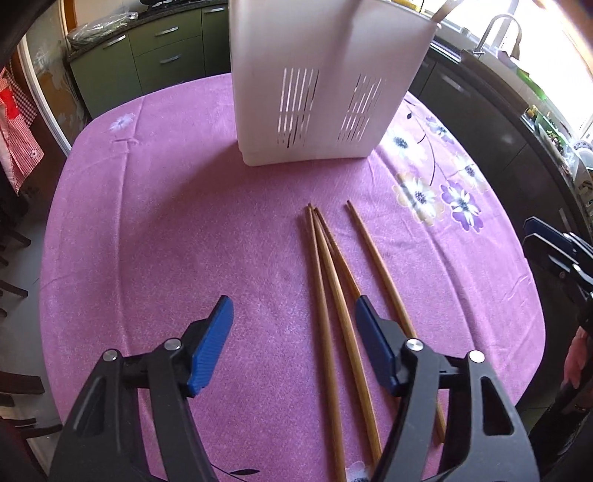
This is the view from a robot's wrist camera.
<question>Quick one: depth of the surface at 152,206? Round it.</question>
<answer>About 17 cm.</answer>
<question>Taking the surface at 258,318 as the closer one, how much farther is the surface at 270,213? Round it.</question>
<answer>About 3 cm.</answer>
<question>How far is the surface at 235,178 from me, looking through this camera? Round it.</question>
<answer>About 19 cm.</answer>
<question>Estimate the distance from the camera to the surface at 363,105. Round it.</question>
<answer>About 15 cm.</answer>
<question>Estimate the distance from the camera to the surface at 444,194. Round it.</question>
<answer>About 22 cm.</answer>
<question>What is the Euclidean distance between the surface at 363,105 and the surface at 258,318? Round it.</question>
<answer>About 18 cm.</answer>
